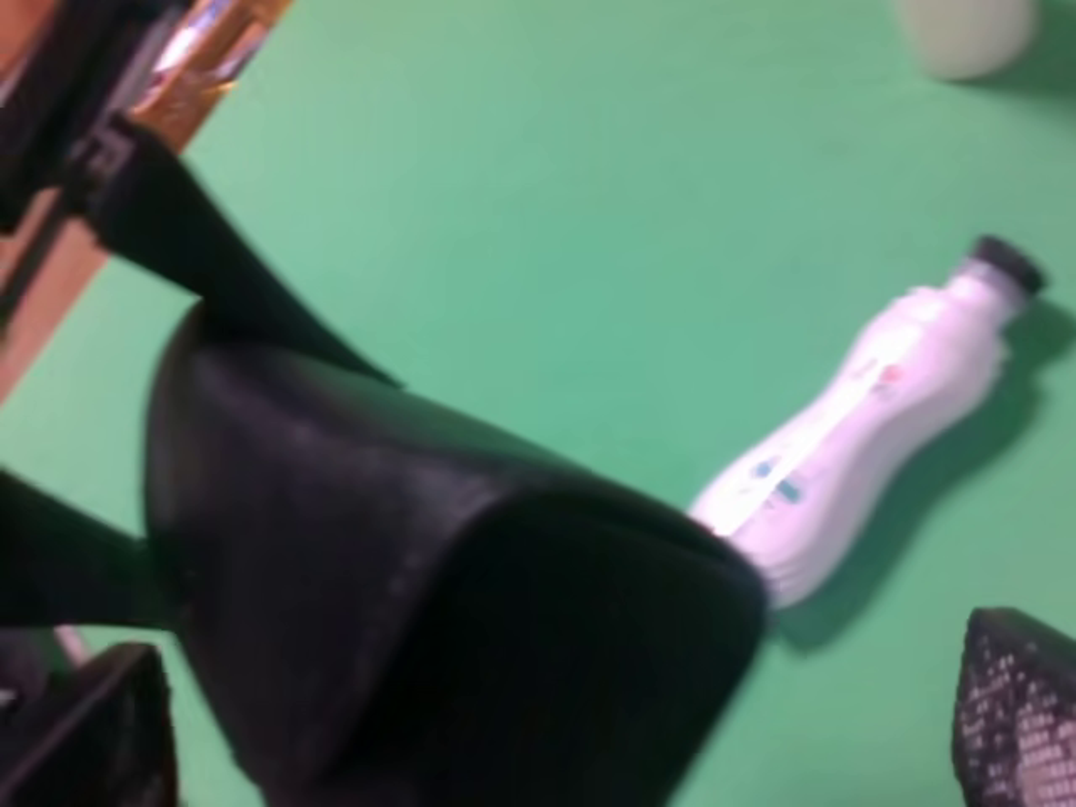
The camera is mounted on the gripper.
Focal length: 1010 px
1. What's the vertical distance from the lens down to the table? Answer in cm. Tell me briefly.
The camera is at 32.9cm.
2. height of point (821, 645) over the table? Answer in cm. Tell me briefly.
It's 0.0cm up.
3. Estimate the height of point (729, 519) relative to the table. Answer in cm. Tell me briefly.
It's 3.7cm up.
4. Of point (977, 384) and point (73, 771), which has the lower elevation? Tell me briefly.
Point (977, 384) is lower.
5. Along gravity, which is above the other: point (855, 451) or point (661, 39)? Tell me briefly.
Point (855, 451) is higher.
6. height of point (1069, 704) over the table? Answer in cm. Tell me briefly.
Its height is 22.9cm.
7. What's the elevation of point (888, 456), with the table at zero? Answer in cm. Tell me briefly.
It's 2.4cm up.
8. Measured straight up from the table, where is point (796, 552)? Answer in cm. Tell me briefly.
Its height is 3.0cm.
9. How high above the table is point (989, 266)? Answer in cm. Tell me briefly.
It's 3.4cm up.
